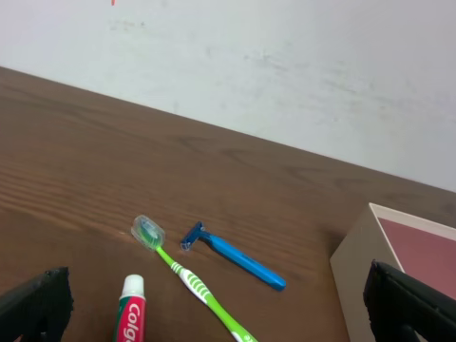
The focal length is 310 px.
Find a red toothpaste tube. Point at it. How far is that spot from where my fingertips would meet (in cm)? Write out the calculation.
Where the fingertips would meet: pixel (209, 281), depth ≈ 9.5 cm
Red toothpaste tube: pixel (132, 302), depth ≈ 23.8 cm
Ahead = object depth - fingertip depth = 23.8 - 9.5 = 14.3 cm
Right of the fingertips ≈ -6.1 cm
Down from the fingertips ≈ 6.8 cm
Straight-line distance = √(ahead² + right² + down²) = √(14.3² + (-6.1)² + 6.8²) = 17.0 cm
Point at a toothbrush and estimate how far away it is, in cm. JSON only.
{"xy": [149, 234], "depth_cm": 31.4}
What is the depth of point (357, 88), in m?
0.57
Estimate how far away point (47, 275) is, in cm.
8.4
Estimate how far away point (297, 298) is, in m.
0.31
